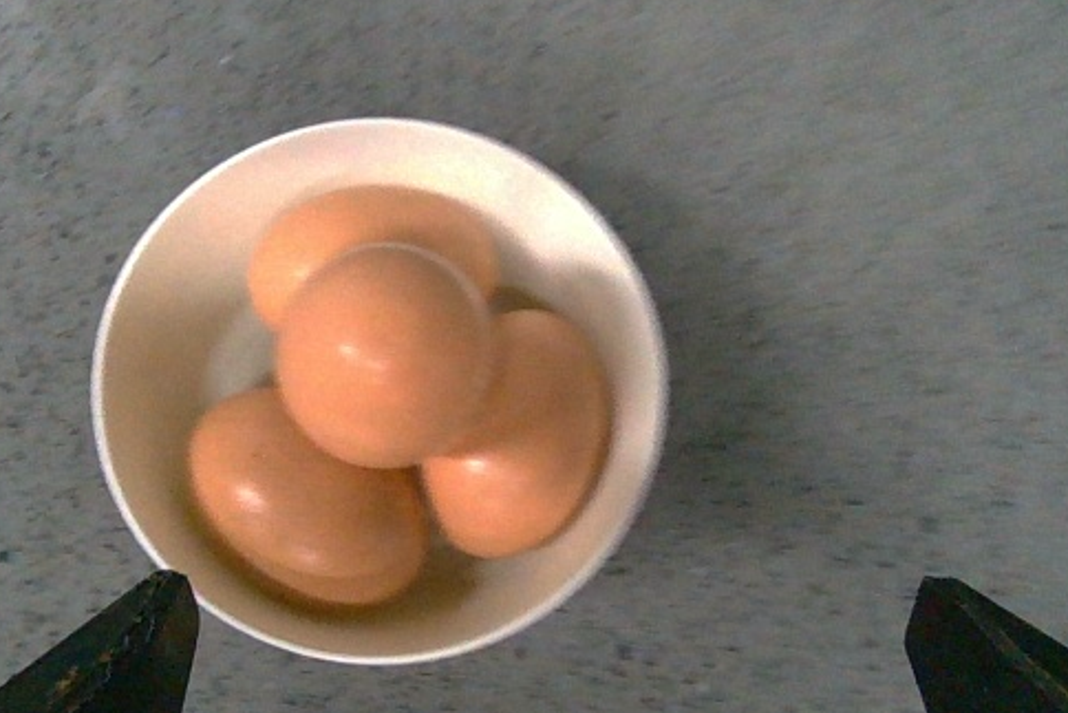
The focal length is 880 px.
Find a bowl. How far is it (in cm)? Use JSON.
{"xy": [184, 343], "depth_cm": 20.4}
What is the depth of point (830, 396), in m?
0.235
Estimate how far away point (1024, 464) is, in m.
0.232
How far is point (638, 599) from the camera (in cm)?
21.8
